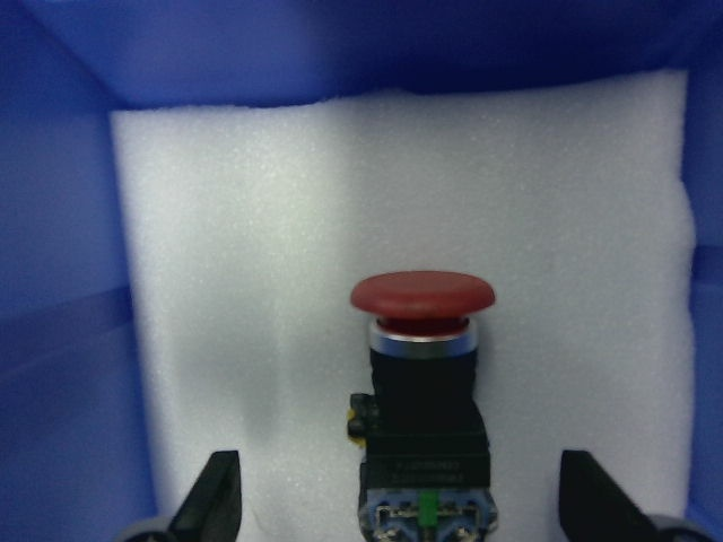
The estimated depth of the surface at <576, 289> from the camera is 16.1 centimeters.
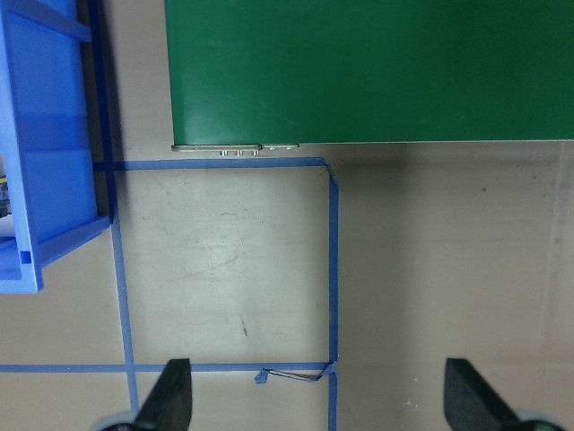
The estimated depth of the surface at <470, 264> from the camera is 46.2 centimeters.
